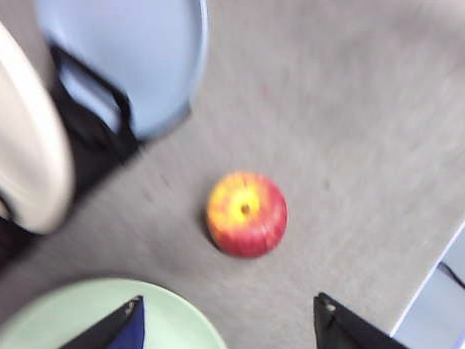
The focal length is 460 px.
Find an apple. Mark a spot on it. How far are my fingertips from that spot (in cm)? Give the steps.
Where the fingertips would meet: at (230, 309), depth ~ 13.3 cm
Apple: at (246, 204), depth ~ 38.2 cm
Ahead = object depth - fingertip depth = 38.2 - 13.3 = 24.9 cm
Right of the fingertips ~ 1.4 cm
Down from the fingertips ~ -3.8 cm
Straight-line distance = sqrt(ahead**2 + right**2 + down**2) = sqrt(24.9**2 + 1.4**2 + (-3.8)**2) = 25.2 cm
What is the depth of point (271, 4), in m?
0.586
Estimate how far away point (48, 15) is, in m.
0.443
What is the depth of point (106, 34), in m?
0.440
